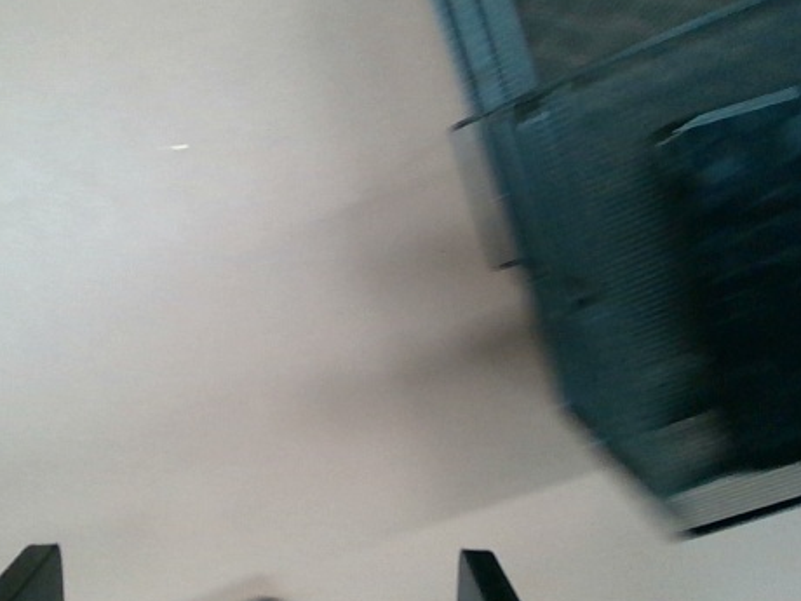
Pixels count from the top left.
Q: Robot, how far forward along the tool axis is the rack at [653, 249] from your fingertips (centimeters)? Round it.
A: about 13 centimeters
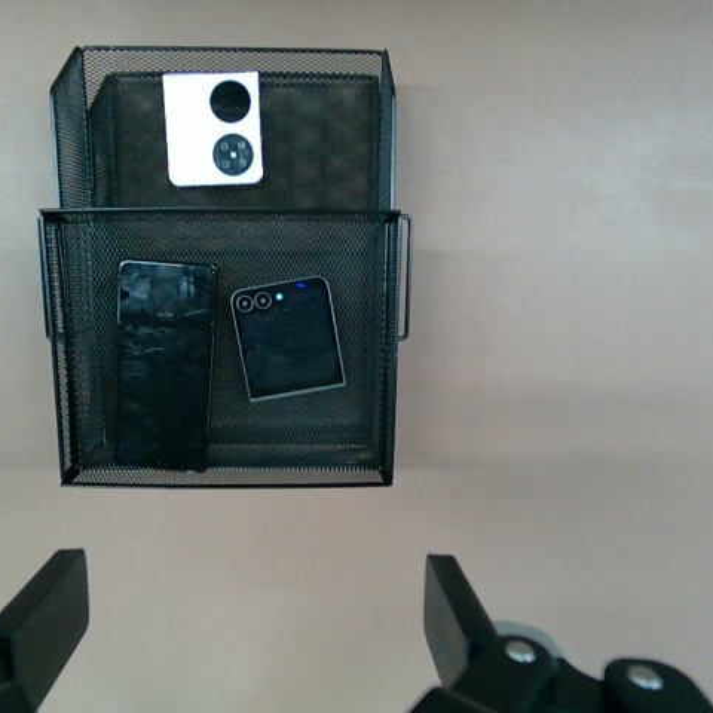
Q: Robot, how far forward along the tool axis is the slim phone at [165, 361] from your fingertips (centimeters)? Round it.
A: about 26 centimeters
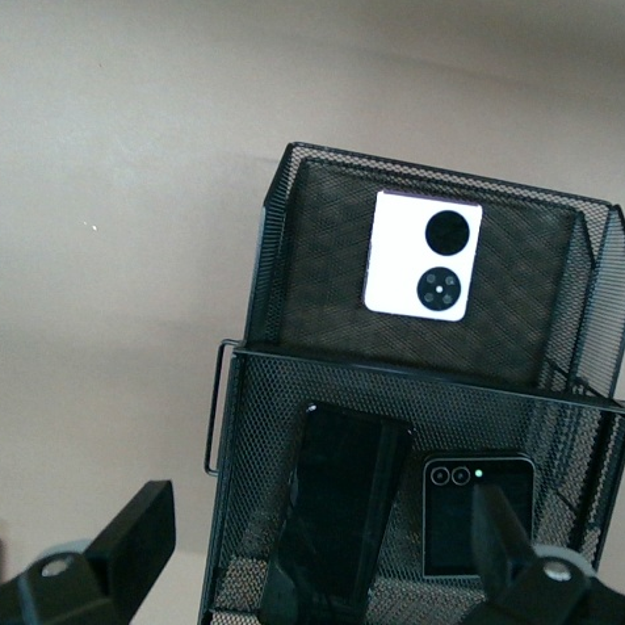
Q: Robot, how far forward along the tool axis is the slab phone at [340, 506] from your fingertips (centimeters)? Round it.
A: about 15 centimeters
